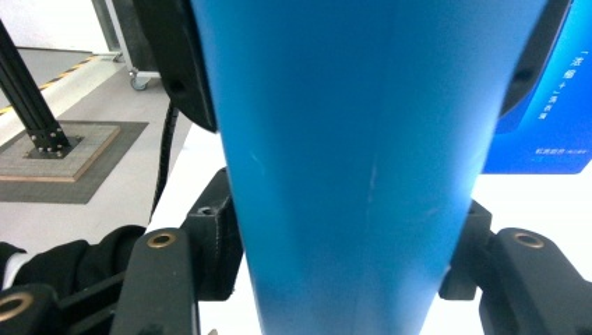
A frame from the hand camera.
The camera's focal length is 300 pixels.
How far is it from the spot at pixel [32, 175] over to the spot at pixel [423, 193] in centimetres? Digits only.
165.2
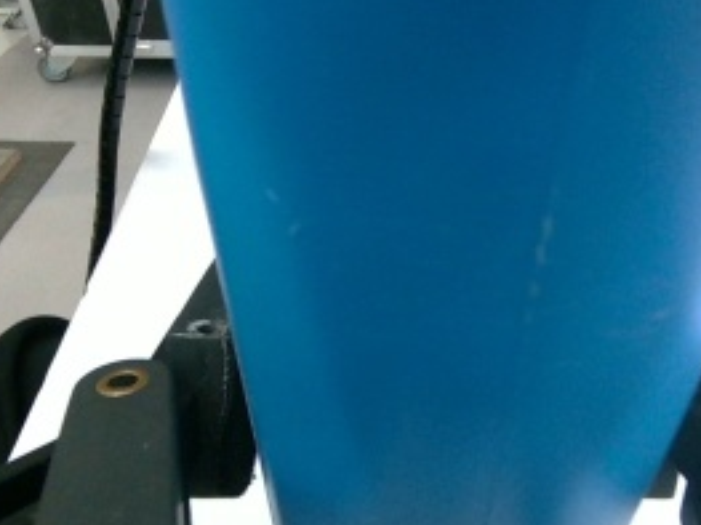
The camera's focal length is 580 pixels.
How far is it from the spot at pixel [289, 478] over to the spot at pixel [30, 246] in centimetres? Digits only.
144.5
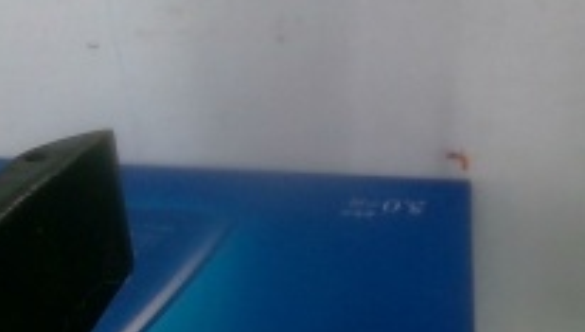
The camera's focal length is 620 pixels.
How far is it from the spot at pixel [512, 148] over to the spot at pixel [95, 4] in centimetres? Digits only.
19.3
